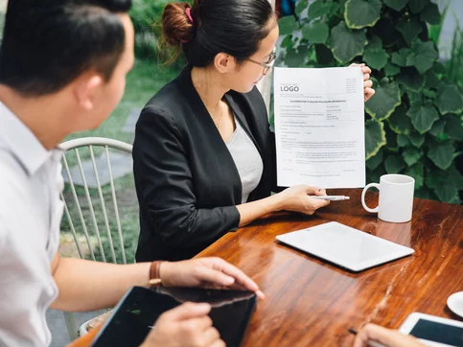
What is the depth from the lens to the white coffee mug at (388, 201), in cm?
173.8
